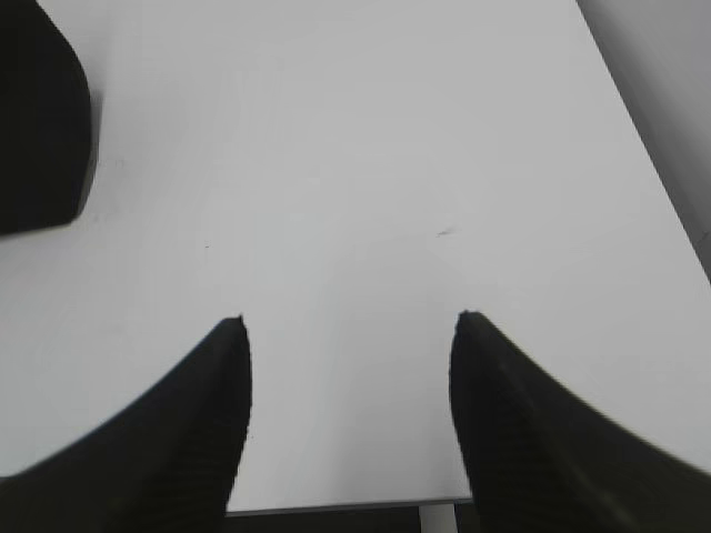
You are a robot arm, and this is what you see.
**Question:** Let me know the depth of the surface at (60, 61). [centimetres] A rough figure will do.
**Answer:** 39 cm.

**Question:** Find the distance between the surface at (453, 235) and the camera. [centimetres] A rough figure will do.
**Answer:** 39 cm from the camera.

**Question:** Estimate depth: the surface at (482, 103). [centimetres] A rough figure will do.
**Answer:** About 46 cm.

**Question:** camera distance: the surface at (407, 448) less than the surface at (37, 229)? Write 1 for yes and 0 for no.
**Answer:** 1

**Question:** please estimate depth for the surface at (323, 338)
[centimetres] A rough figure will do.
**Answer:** It's about 35 cm away.

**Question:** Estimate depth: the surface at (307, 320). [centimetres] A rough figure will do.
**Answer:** About 36 cm.

